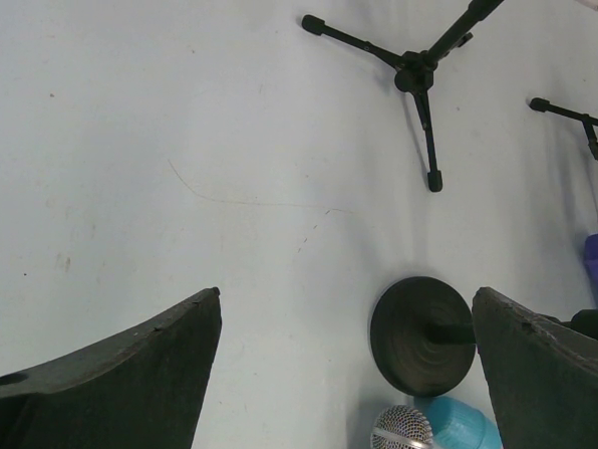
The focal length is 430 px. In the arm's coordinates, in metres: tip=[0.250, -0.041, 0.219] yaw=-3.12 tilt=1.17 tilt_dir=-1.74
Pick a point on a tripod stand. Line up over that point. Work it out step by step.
Tripod stand: pixel (413, 64)
Going straight down, the gripper lands at: (237, 329)
Offset right in the picture ≈ 0.150 m
Offset up in the picture ≈ 0.258 m
Picture right, in the arm's axes = (cos(yaw), sin(yaw)) = (cos(-3.12), sin(-3.12)) = (-1.000, -0.022)
Picture up, in the arm's axes = (-sin(yaw), cos(yaw)) = (0.022, -1.000)
Move = offset right × picture right + offset up × picture up = 0.150 × (-1.000, -0.022) + 0.258 × (0.022, -1.000) = (-0.144, -0.261) m
Target = tip + move = (0.250, -0.041) + (-0.144, -0.261) = (0.106, -0.302) m
Length of the move = √((-0.144)² + (-0.261)²) = 0.298 m
Already lined up (within 0.02 m)? 0.298 ≥ 0.02, so no
